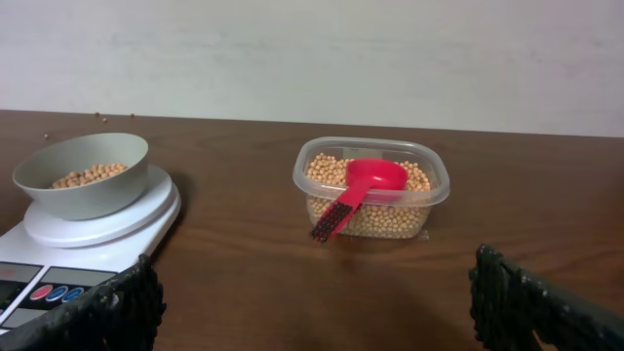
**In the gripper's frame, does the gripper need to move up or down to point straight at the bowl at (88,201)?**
Down.

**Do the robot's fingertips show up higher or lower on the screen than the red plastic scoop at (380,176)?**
Lower.

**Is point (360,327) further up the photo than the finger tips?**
No.

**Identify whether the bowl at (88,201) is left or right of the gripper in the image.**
Left.

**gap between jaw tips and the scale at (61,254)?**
Approximately 309 mm.

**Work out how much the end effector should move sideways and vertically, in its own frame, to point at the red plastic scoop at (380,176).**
Right 74 mm, down 71 mm.

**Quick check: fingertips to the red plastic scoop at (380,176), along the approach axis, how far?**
Approximately 231 mm.

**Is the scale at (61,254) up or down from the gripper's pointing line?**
Down.

